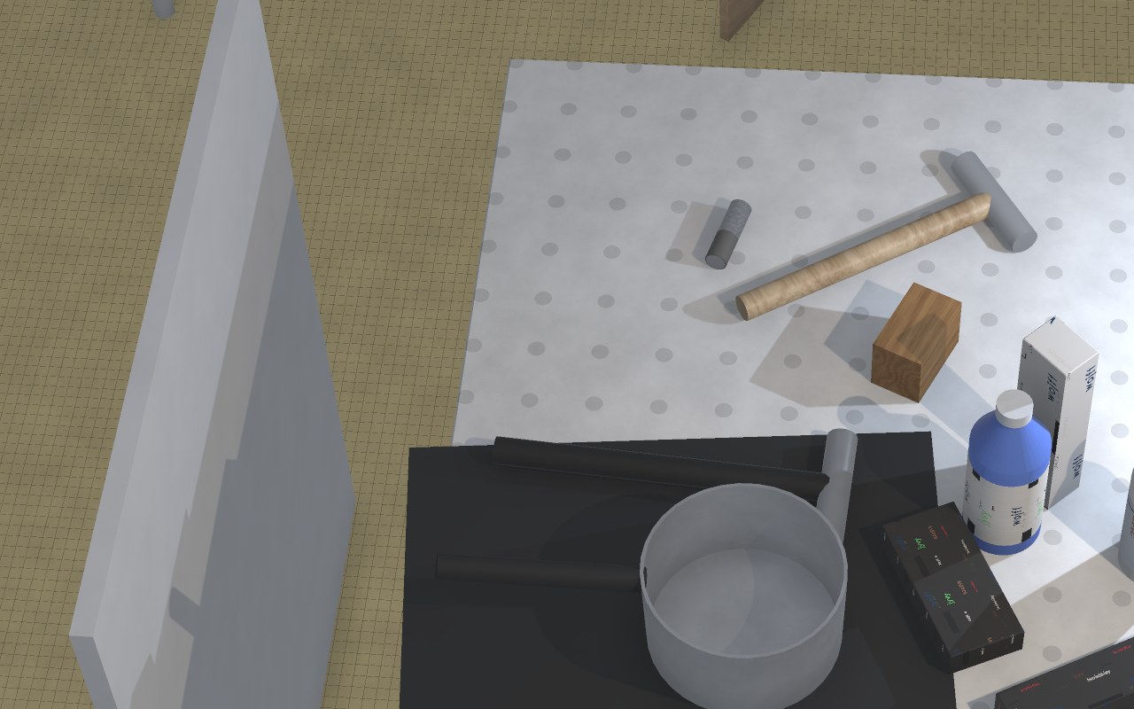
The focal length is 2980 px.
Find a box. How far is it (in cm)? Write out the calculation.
Pixel: (951, 588)
Endpoints: (914, 514), (990, 659)
Size in pixels = sqrt((990 - 914)^2 + (659 - 514)^2) = 164 px
Actual size ≈ 14.5 cm
Depth = focal length * actual size / size in pixels = 2980 * 14.5 / 164 = 263.5 cm
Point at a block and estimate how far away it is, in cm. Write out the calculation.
Pixel: (915, 342)
Endpoints: (886, 388), (945, 295)
Size in pixels = sqrt((945 - 886)^2 + (388 - 295)^2) = 110 px
Actual size ≈ 9.8 cm
Depth = focal length * actual size / size in pixels = 2980 * 9.8 / 110 = 265.5 cm
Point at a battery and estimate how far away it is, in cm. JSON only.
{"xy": [728, 234], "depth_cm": 274.5}
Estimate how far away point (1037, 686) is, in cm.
242.3
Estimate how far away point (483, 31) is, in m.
4.05
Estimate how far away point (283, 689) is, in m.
3.20
